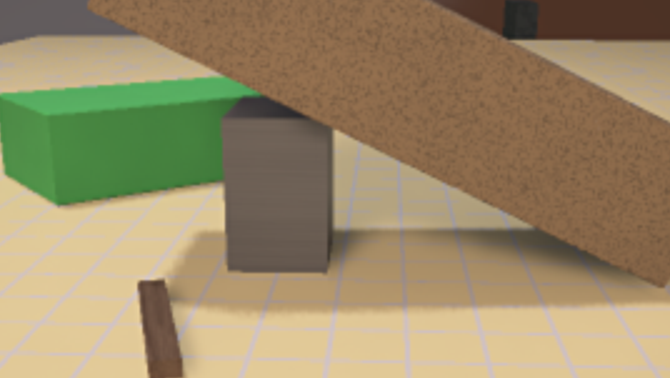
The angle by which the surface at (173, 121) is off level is 90 deg.
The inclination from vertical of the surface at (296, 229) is 0 deg.
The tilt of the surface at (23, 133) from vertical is 0 deg.
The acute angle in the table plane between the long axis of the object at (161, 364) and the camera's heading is 14 deg.
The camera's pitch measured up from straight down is 76 deg.
